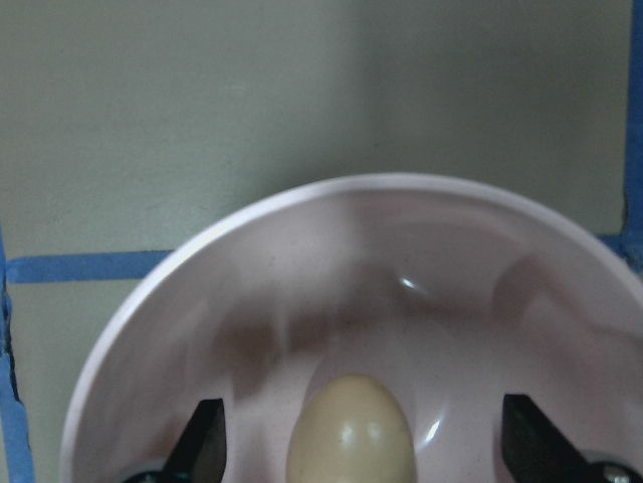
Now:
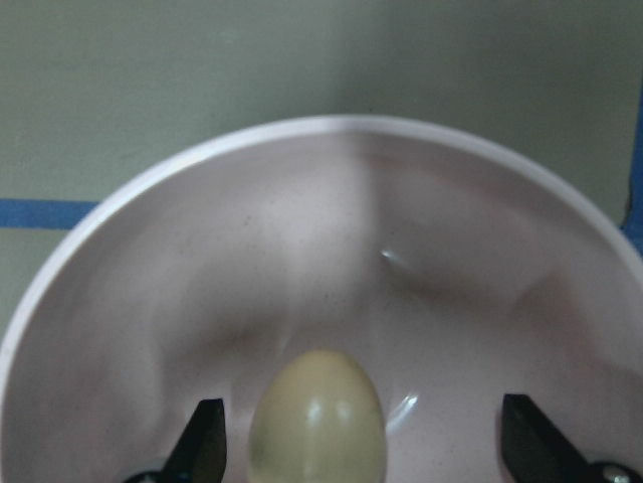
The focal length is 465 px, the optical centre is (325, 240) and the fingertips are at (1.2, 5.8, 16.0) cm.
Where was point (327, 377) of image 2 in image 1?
[356, 402]
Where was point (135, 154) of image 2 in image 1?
[159, 204]
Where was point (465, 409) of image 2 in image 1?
[488, 420]
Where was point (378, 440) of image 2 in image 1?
[407, 456]
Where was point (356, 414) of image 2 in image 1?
[386, 434]
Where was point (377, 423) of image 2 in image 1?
[405, 440]
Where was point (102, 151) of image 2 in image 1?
[129, 204]
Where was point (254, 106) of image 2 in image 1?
[267, 151]
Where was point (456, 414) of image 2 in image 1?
[480, 425]
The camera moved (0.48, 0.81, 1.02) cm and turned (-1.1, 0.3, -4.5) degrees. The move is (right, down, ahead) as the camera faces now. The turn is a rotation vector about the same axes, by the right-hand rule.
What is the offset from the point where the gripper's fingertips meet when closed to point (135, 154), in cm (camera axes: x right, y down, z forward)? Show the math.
Match in image 1: (159, 204)
Lens distortion: small
Without the rotation = (159, 204) rotated by (1.1, -0.3, 4.5) degrees = (160, 182)
Shift in y = 182 - 154 = 28 px
Pixels from centre = 182 - 240 = -58 px
Depth = (focal length · move down - pixels from centre · move ahead) / shift = (465 · 0.81 - (-58) · 1.02) / 28 = (376.65 - (-59.16)) / 28 = 435.81 / 28 = 15.6 cm
Right of the camera = (x - centre x) · depth / focal length = (135 - 325) · 15.6 / 465 = -6.4 cm
Down from the camera = (y - centre y) · depth / focal length = (154 - 240) · 15.6 / 465 = -2.9 cm
From the fingertips = (right, down, depth) - fingertips = (-6.4, -2.9, 15.6) - (1.2, 5.8, 16.0) = (-7.6, -8.7, -0.4) cm
If I closed now, would that point be between the fingertips? no
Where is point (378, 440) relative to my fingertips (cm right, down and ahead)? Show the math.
Match in image 1: (407, 456)
Lens distortion: small
Without the rotation = (407, 456) rotated by (1.1, -0.3, 4.5) degrees = (387, 451)
Shift in y = 451 - 440 = 11 px
Pixels from centre = 451 - 240 = 211 px
Depth = (focal length · move down - pixels from centre · move ahead) / shift = (465 · 0.81 - 211 · 1.02) / 11 = (376.65 - 215.22) / 11 = 161.43 / 11 = 14.7 cm
Right of the camera = (x - centre x) · depth / focal length = (378 - 325) · 14.7 / 465 = 1.7 cm
Down from the camera = (y - centre y) · depth / focal length = (440 - 240) · 14.7 / 465 = 6.3 cm
From the fingertips = (right, down, depth) - fingertips = (1.7, 6.3, 14.7) - (1.2, 5.8, 16.0) = (0.5, 0.5, -1.3) cm
If I closed now, would that point be between the fingertips? yes
